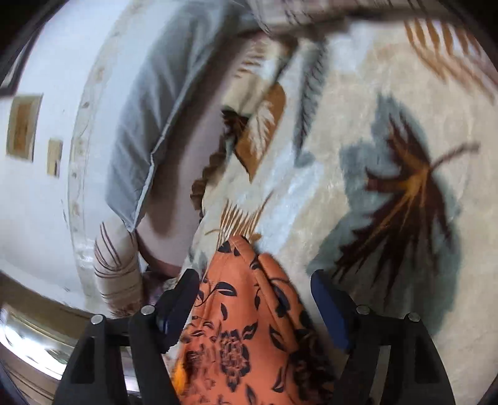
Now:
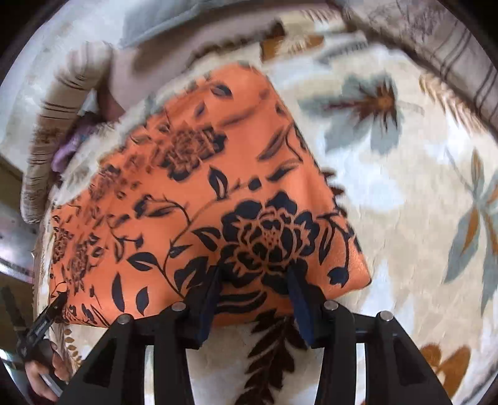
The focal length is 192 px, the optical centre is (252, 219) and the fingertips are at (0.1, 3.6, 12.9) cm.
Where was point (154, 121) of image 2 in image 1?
[201, 316]
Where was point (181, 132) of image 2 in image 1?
[225, 333]
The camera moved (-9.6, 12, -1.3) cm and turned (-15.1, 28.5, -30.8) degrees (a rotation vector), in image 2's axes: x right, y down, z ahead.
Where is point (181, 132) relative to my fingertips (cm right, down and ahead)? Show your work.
Same point in image 1: (225, 333)
Lens distortion: large, but it mostly cancels out here
With the camera's turn undone = (225, 333) rotated by (15.1, -28.5, 30.8) degrees = (67, 235)
Disparity in x = 67 − 181 = -114 px
Pixels from centre = 67 − 252 = -185 px
Depth = (focal length × move right − pixels from centre × move ahead) ÷ disparity = (192 × (-9.6) − (-185) × (-1.3)) ÷ (-114) = (-1843.2 − 240.5) ÷ (-114) = -2083.7 ÷ (-114) = 18.3 cm
Right of the camera ≈ -7.7 cm
Down from the camera ≈ -9.4 cm
From the fingertips = (right, down, depth) − fingertips = (-7.7, -9.4, 18.3) − (0.1, 3.6, 12.9) = (-7.8, -13.0, 5.4) cm
Would closing now pinch that exact spot? no
